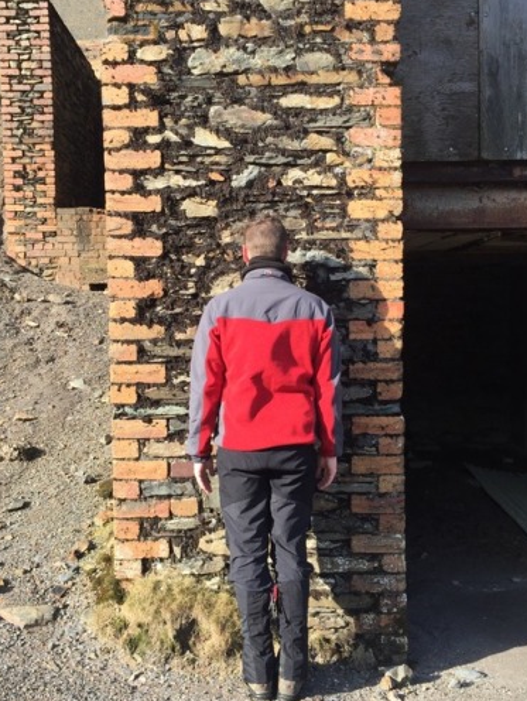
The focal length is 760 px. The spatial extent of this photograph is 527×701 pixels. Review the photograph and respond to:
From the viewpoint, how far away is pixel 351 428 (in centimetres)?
341

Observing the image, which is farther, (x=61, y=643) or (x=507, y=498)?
(x=507, y=498)

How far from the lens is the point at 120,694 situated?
3008 millimetres

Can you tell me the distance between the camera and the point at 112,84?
10.8 ft

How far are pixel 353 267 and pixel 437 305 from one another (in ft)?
24.2

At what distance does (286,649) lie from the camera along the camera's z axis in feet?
9.81

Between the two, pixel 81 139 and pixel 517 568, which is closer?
pixel 517 568

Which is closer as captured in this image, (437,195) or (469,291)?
(437,195)

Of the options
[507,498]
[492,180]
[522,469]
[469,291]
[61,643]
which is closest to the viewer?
[61,643]

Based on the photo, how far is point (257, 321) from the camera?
2.94 m

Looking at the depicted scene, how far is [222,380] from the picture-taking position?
3016 millimetres

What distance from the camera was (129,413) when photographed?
3393mm

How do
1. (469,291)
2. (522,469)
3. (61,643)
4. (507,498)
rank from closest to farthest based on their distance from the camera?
(61,643)
(507,498)
(522,469)
(469,291)

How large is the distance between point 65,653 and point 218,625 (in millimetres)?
664

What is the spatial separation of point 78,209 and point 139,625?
5507mm

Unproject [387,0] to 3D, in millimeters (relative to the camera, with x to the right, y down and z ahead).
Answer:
(542, -1525, 3306)

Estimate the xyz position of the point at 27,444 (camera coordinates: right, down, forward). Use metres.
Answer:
(-1.64, 0.65, 5.28)

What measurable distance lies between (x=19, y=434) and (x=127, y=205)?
2.70m

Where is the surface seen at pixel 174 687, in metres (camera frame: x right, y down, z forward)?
(-0.36, 1.37, 3.08)

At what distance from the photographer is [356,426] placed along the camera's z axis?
134 inches

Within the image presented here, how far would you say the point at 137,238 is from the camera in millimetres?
3352

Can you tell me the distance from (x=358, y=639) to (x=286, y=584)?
0.63 meters

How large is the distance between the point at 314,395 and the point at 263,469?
355mm
